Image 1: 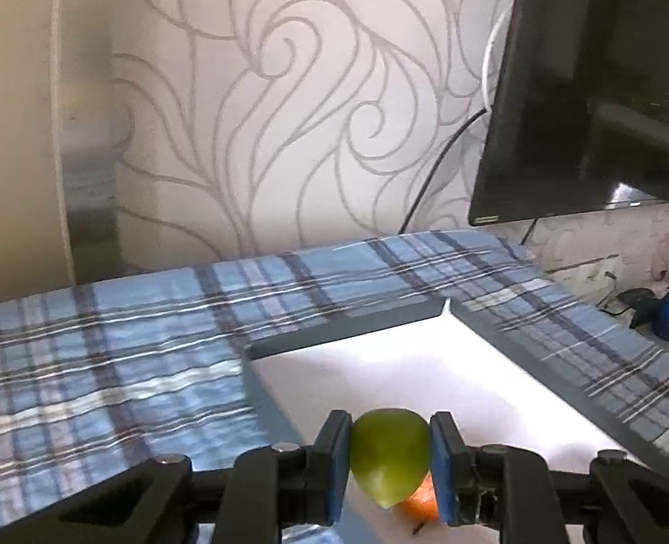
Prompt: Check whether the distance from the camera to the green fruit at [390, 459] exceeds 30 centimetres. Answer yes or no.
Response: no

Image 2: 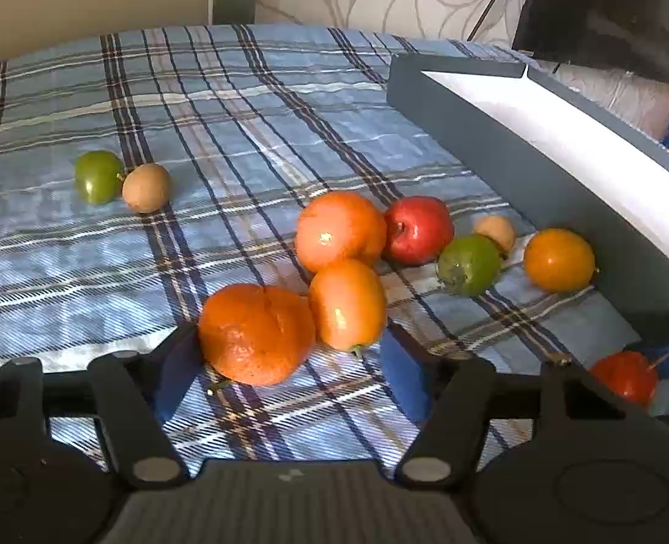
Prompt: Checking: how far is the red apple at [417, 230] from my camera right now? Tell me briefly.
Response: Roughly 19.8 centimetres.

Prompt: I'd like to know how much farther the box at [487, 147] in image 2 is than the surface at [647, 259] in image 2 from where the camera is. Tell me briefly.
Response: by 8.7 centimetres

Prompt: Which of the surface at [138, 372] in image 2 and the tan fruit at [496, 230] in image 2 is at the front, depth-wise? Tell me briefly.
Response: Pretty sure it's the surface at [138, 372] in image 2.

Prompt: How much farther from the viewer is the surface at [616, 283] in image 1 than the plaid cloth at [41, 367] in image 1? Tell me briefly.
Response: I'd say 84.8 centimetres.

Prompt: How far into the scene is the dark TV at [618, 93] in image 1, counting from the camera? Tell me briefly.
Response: It's about 72.4 centimetres away.

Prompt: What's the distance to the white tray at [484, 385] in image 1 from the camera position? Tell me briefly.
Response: Around 36.6 centimetres.

